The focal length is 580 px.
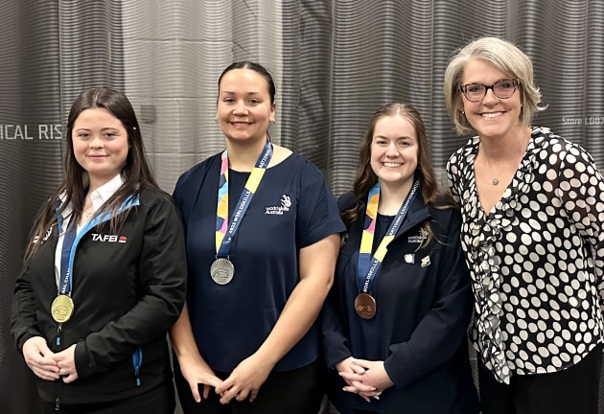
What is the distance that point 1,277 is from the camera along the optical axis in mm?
2262

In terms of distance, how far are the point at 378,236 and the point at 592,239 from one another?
0.57 metres

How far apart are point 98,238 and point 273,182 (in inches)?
20.2

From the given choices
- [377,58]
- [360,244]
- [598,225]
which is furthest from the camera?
[377,58]

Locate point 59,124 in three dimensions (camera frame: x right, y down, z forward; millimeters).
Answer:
(-942, -323, 2246)

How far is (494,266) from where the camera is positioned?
153 centimetres

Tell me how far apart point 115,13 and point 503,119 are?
1.49 metres

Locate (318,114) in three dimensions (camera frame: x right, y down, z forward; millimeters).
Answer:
(65, -356, 2225)

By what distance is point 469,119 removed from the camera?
63.6 inches

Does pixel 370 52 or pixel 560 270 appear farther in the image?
pixel 370 52

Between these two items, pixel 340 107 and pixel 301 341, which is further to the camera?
pixel 340 107

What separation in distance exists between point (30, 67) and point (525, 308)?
6.41 ft

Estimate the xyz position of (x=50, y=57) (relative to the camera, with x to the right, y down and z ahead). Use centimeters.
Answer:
(-97, -57, 222)

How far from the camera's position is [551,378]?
1508 millimetres

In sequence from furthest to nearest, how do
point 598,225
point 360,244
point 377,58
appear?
point 377,58, point 360,244, point 598,225

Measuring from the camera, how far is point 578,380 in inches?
59.2

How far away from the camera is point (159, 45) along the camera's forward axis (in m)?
2.16

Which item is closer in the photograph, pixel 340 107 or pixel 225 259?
pixel 225 259

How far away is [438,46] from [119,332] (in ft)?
4.97

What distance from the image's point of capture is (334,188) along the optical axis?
87.8 inches

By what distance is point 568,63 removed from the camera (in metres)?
2.20

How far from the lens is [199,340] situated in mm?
1688

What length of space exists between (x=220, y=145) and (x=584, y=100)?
1408 millimetres
